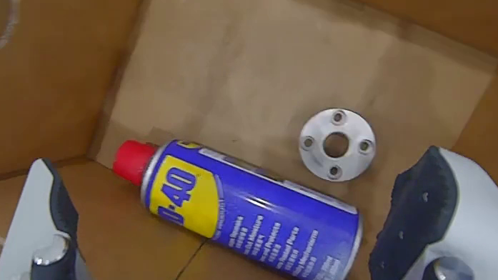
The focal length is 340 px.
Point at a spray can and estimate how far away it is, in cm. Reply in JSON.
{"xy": [246, 223], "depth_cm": 24.2}
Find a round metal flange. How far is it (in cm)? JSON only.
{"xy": [338, 144], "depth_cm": 27.4}
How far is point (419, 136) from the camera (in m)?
0.266
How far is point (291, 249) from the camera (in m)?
0.237
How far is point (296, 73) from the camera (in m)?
0.285
